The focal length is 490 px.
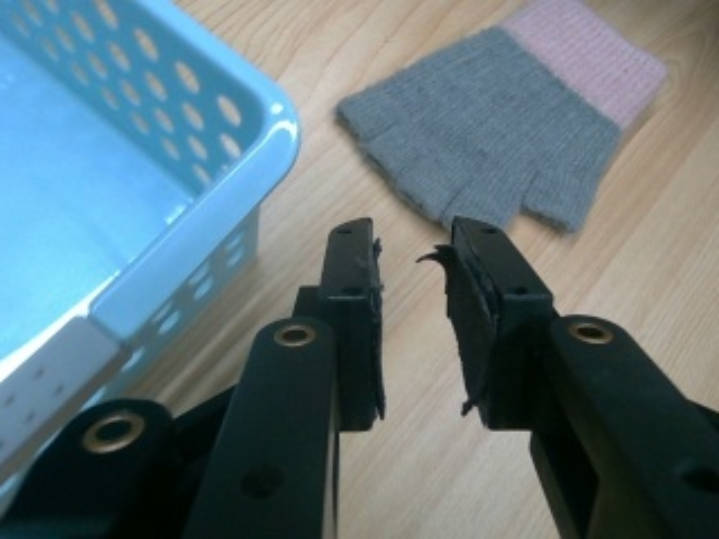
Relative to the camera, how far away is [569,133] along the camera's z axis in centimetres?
24.1

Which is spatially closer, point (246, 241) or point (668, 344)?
point (246, 241)

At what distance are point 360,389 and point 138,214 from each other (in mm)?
138

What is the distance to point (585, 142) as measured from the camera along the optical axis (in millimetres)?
240

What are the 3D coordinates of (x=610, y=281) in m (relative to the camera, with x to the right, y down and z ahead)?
(0.113, 0.006, 0.215)

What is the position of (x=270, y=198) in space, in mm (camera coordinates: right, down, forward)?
(-36, -29, 201)

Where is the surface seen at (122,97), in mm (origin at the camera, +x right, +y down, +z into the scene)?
(-81, -59, 170)

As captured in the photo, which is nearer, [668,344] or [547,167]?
[668,344]

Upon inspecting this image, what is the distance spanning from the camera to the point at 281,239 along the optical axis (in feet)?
0.641

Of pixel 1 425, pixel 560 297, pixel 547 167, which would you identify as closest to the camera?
pixel 1 425

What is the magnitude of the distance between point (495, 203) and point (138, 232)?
14.8 centimetres

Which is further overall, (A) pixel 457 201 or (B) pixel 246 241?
(A) pixel 457 201

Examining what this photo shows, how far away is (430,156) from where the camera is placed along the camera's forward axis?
0.220 meters

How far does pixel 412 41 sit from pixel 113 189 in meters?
0.157

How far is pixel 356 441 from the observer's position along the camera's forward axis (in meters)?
0.174

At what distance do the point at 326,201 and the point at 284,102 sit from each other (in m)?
0.088

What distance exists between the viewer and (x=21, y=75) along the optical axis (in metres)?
0.199

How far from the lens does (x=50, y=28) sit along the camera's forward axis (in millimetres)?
168

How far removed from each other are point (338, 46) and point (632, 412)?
22.1 centimetres

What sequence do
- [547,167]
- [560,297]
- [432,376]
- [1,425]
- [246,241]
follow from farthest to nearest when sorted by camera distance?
[547,167], [560,297], [432,376], [246,241], [1,425]

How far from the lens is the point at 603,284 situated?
0.213 m

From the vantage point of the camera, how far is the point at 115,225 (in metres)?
0.185
